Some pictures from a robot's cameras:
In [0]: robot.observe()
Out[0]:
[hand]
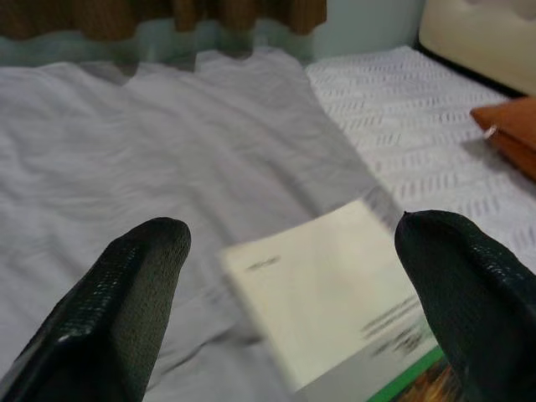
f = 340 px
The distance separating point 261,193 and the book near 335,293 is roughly twenty centimetres.
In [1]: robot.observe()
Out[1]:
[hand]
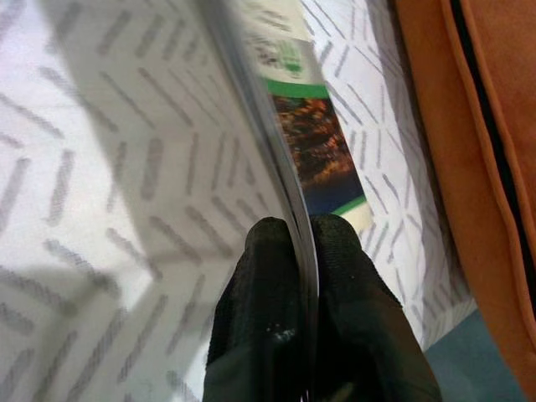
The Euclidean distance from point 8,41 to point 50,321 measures eleven centimetres.
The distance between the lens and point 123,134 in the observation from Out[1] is sixteen centimetres.
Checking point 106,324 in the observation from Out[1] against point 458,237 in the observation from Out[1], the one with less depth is point 106,324 in the observation from Out[1].
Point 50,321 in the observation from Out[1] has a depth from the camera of thirteen centimetres.
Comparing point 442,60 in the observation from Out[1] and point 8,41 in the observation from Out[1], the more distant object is point 442,60 in the observation from Out[1].
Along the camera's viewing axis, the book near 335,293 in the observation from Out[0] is thirty-five centimetres out.
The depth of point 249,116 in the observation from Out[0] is sixty-six centimetres.
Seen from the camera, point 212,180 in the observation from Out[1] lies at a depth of eighteen centimetres.
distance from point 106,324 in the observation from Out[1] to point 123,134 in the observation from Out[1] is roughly nine centimetres
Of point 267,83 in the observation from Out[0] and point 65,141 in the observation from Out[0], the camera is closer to point 65,141 in the observation from Out[0].
